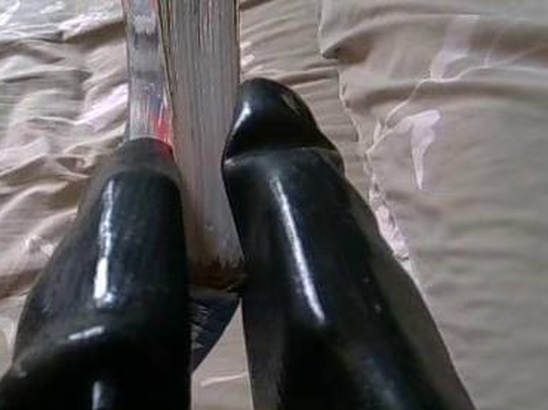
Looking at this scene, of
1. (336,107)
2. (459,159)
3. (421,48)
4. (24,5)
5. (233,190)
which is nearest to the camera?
(233,190)

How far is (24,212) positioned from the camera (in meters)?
0.498

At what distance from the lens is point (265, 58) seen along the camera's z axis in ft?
1.988

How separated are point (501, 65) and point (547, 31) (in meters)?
0.037

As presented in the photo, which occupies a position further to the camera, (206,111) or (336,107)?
(336,107)

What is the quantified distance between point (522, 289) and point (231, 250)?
0.278 meters

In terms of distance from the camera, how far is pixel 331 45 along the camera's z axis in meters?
0.538

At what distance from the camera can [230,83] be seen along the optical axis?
0.298 feet

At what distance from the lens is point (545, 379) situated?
0.975 ft

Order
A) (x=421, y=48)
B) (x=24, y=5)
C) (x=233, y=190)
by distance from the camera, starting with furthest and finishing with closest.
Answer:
(x=24, y=5), (x=421, y=48), (x=233, y=190)

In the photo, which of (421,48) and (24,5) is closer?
(421,48)

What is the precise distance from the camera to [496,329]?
0.322 meters

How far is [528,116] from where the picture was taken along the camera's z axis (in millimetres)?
381

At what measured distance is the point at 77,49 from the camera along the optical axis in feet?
2.102

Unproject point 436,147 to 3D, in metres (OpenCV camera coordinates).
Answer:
(0.102, -0.036, 0.397)

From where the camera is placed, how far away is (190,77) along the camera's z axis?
0.091 m

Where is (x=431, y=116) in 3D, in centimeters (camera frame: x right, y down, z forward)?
(10.2, -5.8, 41.0)

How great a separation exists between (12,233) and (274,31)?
33.4 cm

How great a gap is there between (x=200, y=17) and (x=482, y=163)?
31.3cm

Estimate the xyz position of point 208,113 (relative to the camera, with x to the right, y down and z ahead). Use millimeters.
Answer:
(-10, -14, 90)

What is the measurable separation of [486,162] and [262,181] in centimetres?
32.3

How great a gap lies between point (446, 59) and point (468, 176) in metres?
0.097

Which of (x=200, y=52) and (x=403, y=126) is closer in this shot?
(x=200, y=52)
